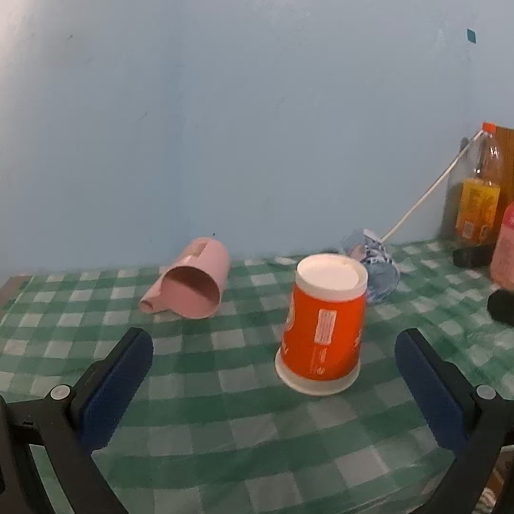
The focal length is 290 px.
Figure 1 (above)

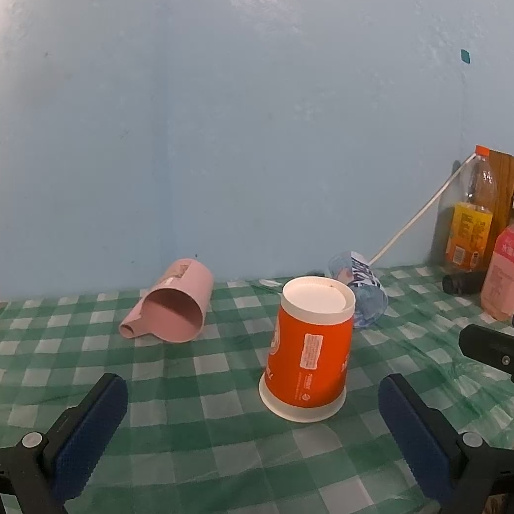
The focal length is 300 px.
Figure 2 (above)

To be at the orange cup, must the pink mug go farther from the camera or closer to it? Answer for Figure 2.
closer
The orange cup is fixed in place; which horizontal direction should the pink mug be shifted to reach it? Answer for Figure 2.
right
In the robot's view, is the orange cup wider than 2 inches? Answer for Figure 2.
Yes
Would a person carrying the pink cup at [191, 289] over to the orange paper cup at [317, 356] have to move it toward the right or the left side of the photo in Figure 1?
right
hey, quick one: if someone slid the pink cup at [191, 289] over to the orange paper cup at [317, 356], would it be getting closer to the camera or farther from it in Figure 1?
closer
